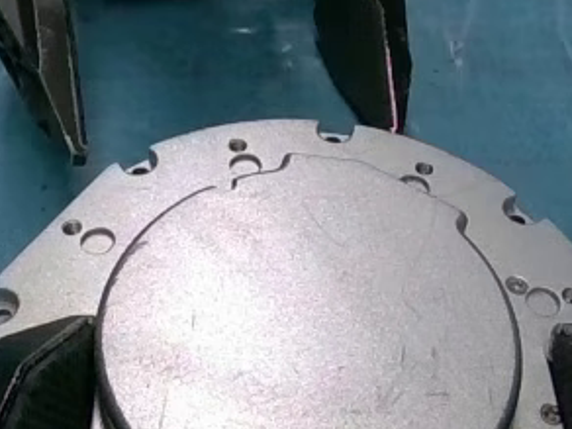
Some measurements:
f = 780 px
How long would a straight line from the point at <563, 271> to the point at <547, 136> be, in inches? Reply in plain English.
The point at <563, 271> and the point at <547, 136> are 4 inches apart.
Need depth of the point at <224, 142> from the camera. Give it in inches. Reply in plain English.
The point at <224, 142> sits 5 inches from the camera.
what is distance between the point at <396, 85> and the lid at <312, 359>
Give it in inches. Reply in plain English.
The estimated distance from the lid at <312, 359> to the point at <396, 85> is 4 inches.
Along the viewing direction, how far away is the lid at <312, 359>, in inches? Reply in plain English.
The picture puts the lid at <312, 359> at a depth of 4 inches.
